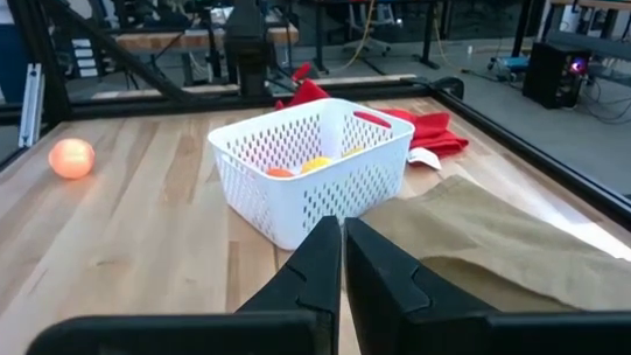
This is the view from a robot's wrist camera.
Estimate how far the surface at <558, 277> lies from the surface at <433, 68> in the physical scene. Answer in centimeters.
398.1 cm

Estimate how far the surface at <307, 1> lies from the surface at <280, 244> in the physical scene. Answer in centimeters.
349.3 cm

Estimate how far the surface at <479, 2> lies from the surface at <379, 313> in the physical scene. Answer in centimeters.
484.4 cm

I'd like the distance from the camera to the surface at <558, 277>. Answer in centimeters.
30.5 cm

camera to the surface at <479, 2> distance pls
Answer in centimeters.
412.0 cm

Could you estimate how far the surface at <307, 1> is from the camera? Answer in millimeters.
3430 mm

